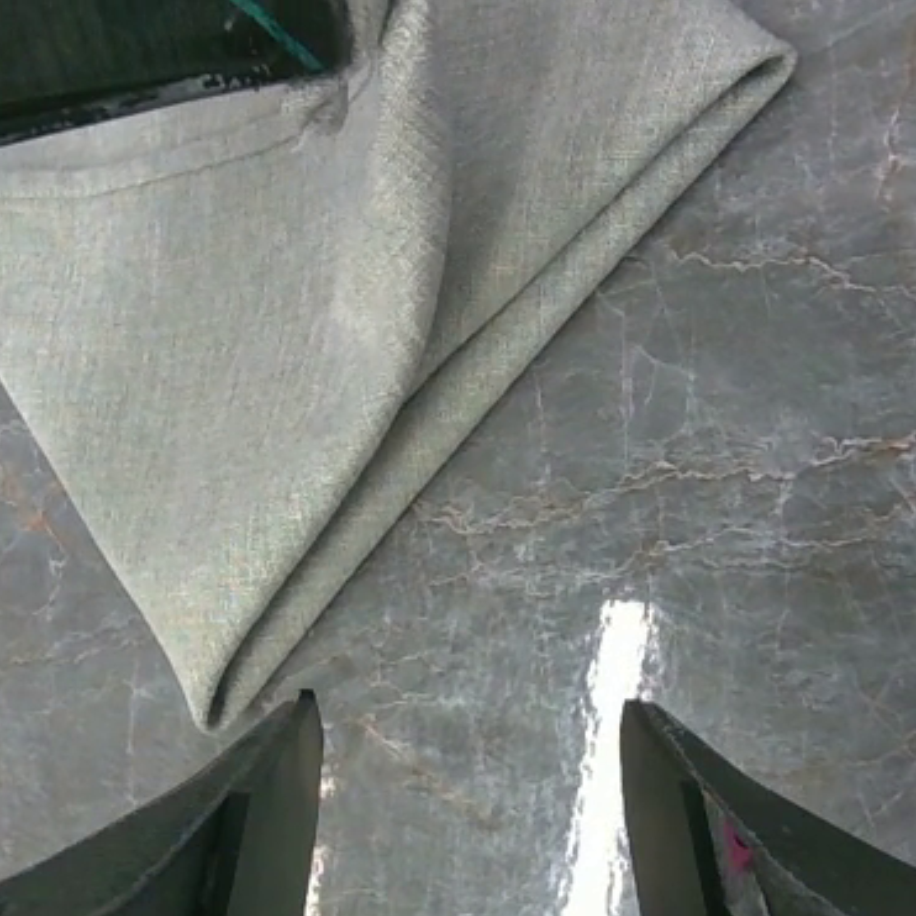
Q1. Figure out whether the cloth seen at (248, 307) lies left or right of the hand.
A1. Left

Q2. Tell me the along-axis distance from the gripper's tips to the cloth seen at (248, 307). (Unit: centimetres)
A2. About 18.0 cm

